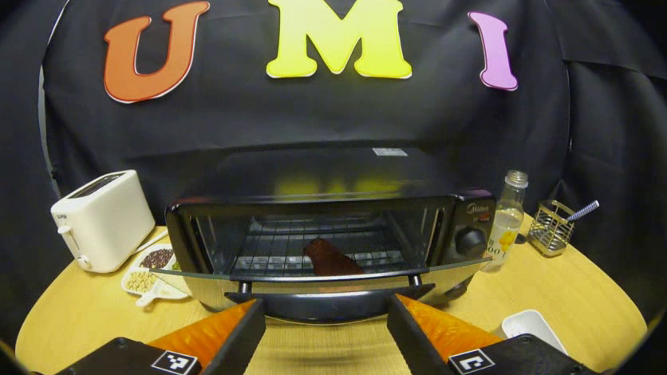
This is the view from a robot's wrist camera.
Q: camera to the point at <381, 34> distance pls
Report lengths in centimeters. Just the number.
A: 48.2
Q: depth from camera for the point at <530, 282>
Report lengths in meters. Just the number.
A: 0.295
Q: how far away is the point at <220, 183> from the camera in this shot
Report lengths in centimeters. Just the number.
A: 24.3
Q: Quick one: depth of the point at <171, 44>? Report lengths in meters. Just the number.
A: 0.406
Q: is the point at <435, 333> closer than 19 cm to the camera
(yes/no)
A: Yes
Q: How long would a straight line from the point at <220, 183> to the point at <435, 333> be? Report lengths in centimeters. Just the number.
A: 23.7
